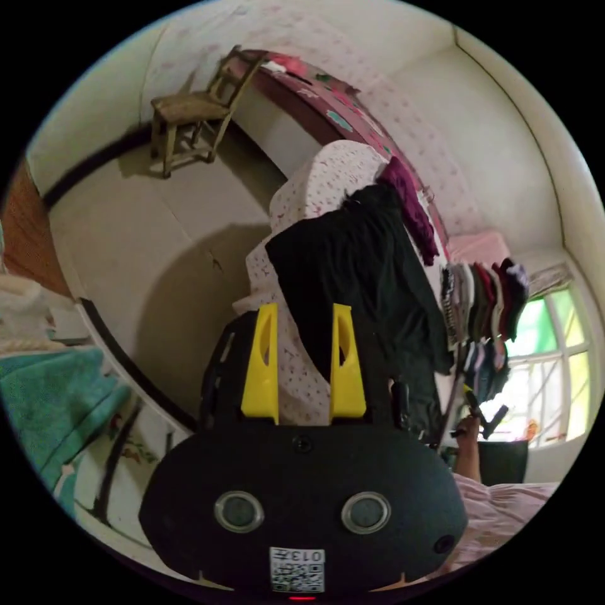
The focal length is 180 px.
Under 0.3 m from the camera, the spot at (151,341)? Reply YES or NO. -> NO
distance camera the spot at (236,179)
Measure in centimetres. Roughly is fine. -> I'd say 117 cm.
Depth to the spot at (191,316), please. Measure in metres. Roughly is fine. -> 0.93 m from the camera.
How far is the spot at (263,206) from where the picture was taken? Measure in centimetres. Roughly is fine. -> It's roughly 129 cm from the lens.
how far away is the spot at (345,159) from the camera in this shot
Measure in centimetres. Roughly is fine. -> Looks like 42 cm.
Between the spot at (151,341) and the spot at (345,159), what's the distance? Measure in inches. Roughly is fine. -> Around 49 in, point to point.
